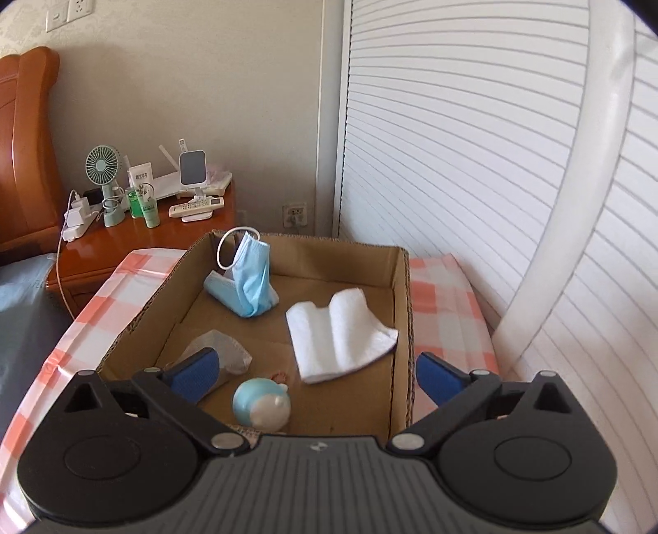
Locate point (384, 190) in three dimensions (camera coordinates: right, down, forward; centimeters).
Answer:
(15.5, -21.2, 67.6)

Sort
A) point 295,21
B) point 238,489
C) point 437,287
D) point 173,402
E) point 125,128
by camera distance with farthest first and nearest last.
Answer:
point 125,128
point 295,21
point 437,287
point 173,402
point 238,489

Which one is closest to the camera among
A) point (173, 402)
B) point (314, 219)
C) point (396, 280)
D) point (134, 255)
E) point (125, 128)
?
point (173, 402)

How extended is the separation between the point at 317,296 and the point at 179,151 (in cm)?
72.4

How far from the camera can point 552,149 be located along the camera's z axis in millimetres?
238

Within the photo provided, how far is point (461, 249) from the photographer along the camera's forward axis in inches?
17.52

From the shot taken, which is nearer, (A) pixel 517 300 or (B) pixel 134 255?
(A) pixel 517 300

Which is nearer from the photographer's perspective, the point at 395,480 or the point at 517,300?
the point at 395,480

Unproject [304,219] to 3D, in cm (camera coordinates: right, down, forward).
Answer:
(-4.6, -22.3, 107.2)

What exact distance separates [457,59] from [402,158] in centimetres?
25.5

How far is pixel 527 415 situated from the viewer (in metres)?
0.055

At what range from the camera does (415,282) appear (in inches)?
16.16

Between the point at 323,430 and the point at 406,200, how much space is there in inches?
19.13

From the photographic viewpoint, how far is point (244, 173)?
91.6cm

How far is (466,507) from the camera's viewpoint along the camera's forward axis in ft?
0.113

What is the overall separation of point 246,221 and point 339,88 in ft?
1.772

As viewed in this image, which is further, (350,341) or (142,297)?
(142,297)

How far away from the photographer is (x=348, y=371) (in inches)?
10.84

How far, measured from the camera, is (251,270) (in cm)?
29.9

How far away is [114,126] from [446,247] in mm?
940

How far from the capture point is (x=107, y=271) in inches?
20.72

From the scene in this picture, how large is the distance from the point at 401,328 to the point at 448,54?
1.383 ft

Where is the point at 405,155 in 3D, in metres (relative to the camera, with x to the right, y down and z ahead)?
(0.174, -0.252, 0.556)
